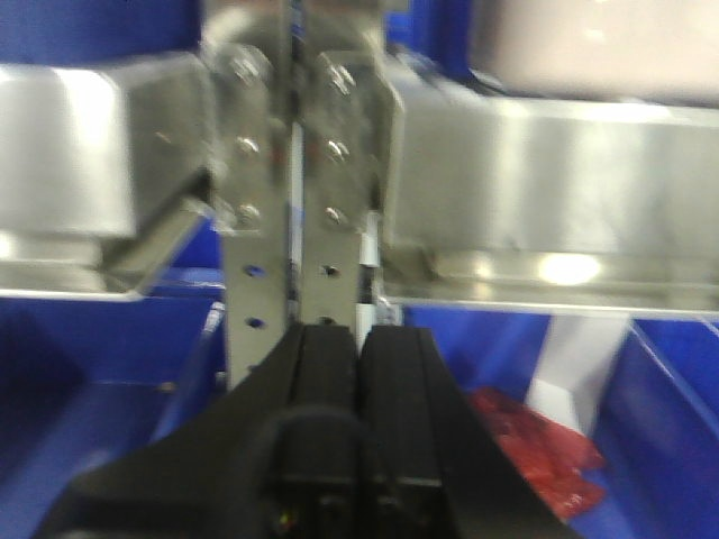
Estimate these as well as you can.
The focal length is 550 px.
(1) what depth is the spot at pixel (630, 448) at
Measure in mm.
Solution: 878 mm
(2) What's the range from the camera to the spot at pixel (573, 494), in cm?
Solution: 80.1 cm
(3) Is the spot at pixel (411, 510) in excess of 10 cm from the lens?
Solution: no
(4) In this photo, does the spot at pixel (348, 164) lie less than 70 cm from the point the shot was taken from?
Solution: yes
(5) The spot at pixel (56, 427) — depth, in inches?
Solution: 33.0 in
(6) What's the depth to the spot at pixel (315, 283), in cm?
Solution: 41.7 cm
